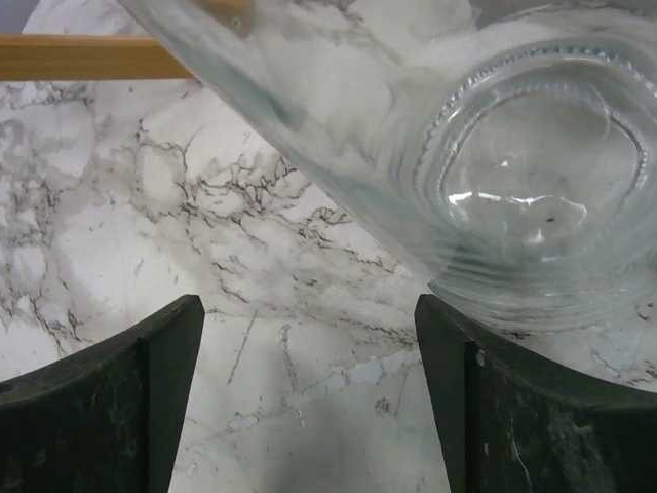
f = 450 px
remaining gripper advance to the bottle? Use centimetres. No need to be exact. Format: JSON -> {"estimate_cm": 4}
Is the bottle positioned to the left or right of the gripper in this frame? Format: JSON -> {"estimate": "right"}
